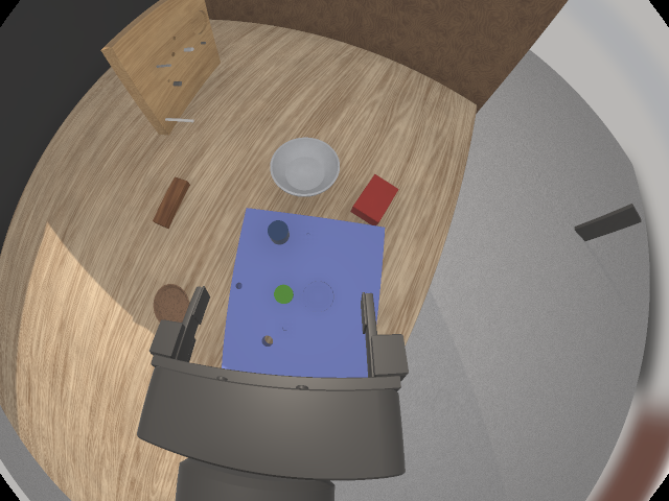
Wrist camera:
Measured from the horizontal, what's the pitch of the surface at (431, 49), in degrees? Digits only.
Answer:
90
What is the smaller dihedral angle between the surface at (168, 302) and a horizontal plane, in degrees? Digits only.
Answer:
0
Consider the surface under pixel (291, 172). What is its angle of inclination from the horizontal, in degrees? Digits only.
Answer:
2
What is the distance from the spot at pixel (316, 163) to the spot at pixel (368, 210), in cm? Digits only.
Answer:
11
